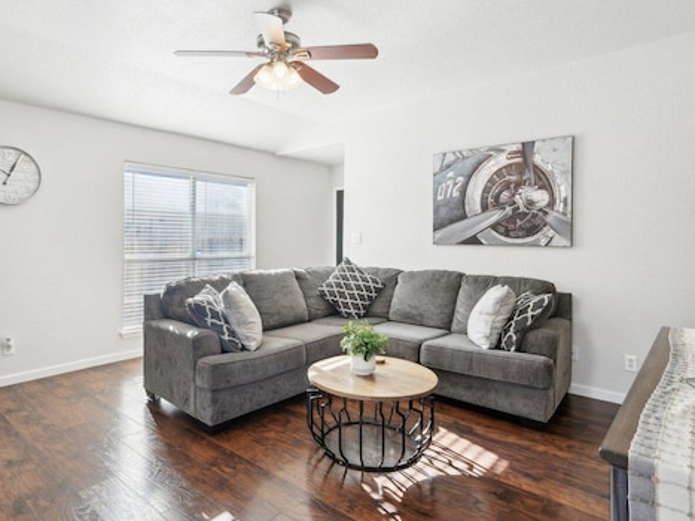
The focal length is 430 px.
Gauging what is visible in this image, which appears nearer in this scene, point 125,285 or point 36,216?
point 36,216

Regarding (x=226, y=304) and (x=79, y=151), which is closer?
(x=226, y=304)

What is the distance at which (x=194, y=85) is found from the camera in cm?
366

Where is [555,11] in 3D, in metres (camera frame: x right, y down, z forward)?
(1.25, -1.52, 2.65)

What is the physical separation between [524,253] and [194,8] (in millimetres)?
3127

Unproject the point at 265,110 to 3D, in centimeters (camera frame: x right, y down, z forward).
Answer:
(-91, -164, 450)

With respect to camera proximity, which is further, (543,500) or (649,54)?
(649,54)

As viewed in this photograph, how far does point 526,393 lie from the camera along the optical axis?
2.95 meters

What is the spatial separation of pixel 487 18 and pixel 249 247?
3.81m

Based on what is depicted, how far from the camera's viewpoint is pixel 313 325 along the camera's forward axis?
12.5ft

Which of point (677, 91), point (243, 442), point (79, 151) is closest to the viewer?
point (243, 442)

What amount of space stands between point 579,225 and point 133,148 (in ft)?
13.7

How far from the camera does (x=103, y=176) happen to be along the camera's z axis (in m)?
3.94

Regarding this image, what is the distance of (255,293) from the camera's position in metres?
3.60

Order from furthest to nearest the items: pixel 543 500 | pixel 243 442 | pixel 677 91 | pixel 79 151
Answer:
pixel 79 151, pixel 677 91, pixel 243 442, pixel 543 500

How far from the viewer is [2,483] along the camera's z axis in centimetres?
203

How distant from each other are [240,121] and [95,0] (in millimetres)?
2336

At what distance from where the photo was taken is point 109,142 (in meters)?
3.97

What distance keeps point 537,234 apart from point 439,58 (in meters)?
1.63

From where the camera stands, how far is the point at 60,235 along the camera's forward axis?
3646 millimetres

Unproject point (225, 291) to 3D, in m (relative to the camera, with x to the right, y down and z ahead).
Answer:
(-0.90, 0.22, 3.03)

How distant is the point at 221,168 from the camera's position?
504 cm

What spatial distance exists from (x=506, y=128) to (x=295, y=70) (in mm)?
2125
